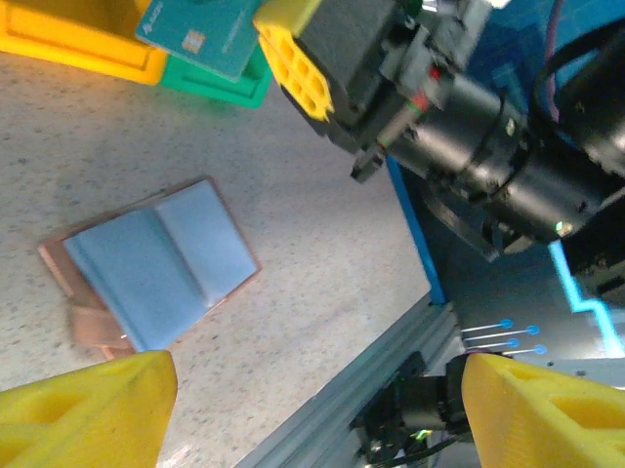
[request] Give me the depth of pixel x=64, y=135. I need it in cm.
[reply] Approximately 26.9 cm.
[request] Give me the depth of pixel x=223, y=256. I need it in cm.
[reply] Approximately 33.3 cm.
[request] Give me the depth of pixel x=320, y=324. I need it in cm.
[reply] Approximately 42.8 cm.
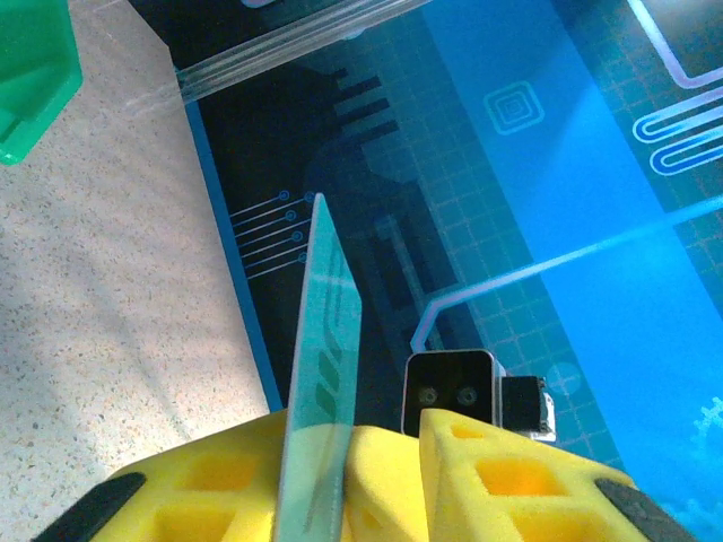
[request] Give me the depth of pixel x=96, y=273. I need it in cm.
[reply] Approximately 34.1 cm.
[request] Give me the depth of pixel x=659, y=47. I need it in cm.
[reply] Approximately 65.9 cm.
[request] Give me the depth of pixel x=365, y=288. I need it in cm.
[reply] Approximately 66.2 cm.
